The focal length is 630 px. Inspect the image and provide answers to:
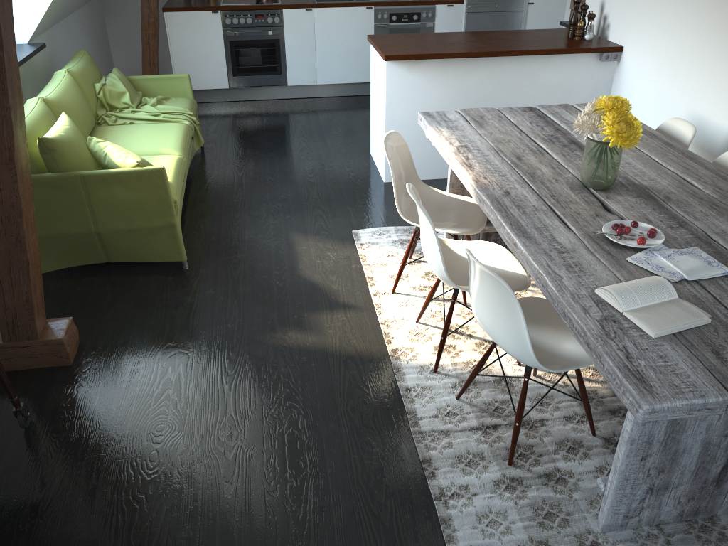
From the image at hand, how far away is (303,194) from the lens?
4.47 metres

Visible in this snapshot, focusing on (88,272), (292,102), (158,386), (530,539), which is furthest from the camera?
(292,102)

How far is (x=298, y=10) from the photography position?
6080 mm

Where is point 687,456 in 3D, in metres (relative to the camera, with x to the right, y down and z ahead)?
(1.00, 0.57, 1.95)

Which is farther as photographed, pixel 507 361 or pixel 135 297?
pixel 135 297

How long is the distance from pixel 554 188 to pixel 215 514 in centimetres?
180

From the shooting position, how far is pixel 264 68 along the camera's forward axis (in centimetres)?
631

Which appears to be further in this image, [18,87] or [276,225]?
[276,225]

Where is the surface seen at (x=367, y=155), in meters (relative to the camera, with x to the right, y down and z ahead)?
(0.03, -0.96, 5.13)

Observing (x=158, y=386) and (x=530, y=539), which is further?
(x=158, y=386)

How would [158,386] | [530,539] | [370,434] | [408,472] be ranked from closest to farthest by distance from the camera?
[530,539], [408,472], [370,434], [158,386]

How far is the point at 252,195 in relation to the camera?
446 centimetres

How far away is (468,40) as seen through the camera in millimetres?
4528

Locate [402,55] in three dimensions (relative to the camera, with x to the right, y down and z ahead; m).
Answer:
(0.26, -1.43, 4.15)

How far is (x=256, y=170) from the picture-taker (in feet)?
16.0

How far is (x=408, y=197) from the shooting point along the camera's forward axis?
3.33 meters

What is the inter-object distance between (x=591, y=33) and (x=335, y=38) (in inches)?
105

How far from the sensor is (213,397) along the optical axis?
8.76 ft

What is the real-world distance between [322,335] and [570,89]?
9.01 feet

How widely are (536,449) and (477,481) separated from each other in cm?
29

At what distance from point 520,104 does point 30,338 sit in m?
3.45

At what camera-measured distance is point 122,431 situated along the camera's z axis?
250cm

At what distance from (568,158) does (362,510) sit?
5.86 ft
